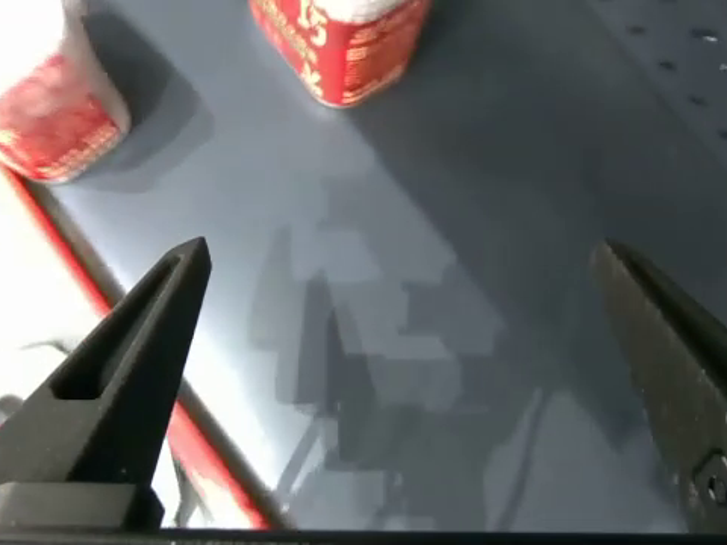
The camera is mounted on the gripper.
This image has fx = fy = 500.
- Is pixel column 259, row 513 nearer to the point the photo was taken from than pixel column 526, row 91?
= Yes
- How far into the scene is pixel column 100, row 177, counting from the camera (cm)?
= 23.0
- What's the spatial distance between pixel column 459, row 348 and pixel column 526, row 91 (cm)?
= 14.9
